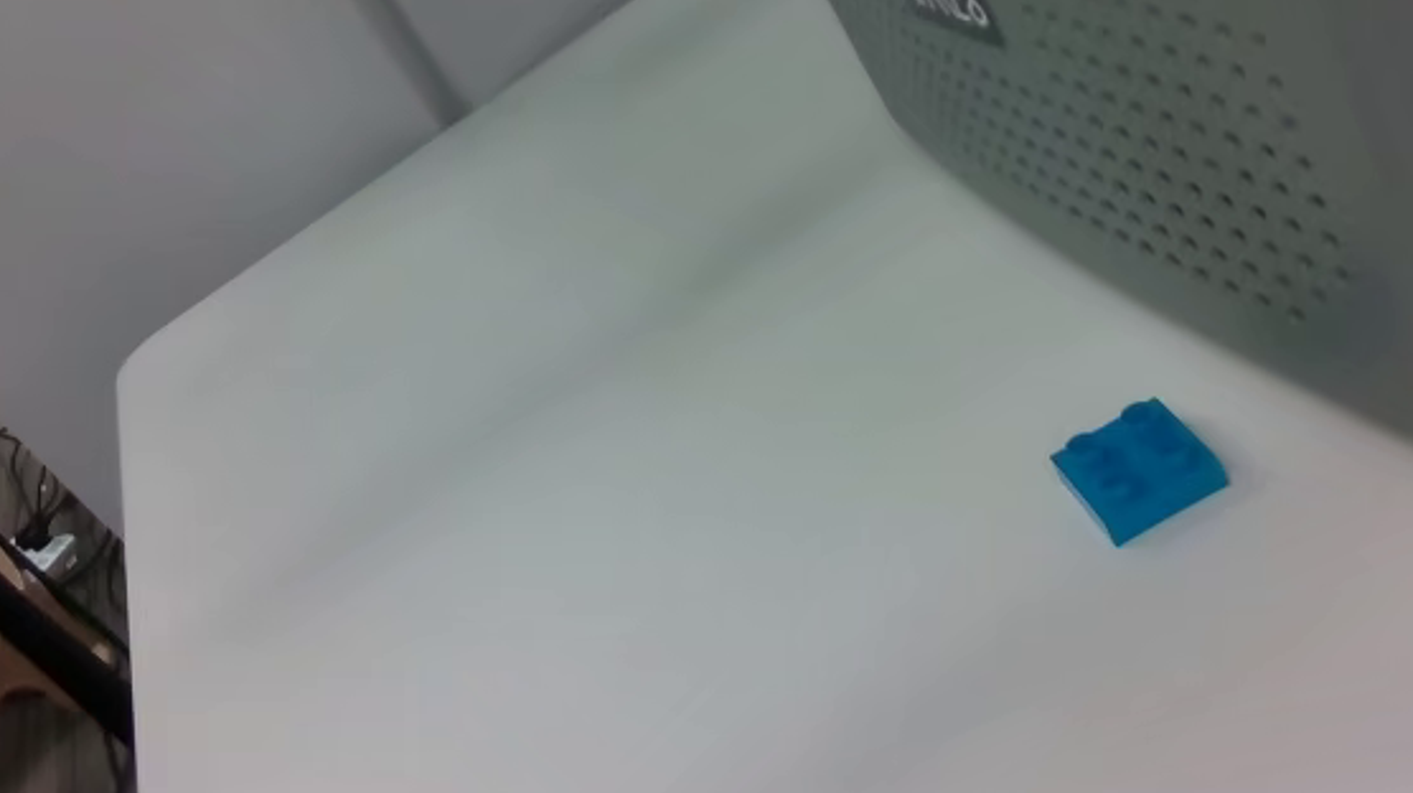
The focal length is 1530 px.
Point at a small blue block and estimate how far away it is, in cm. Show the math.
Pixel: (1142, 468)
Opposite edges: (1083, 500), (1196, 435)
Apparent size = sqrt((1196 - 1083)**2 + (500 - 435)**2) = 130 px
Physical size ~ 3.1 cm
Depth = focal length * physical size / apparent size = 1530 * 3.1 / 130 = 36.5 cm
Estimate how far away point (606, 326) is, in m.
0.580
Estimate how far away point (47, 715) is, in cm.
202.1
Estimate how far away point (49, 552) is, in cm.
231.4
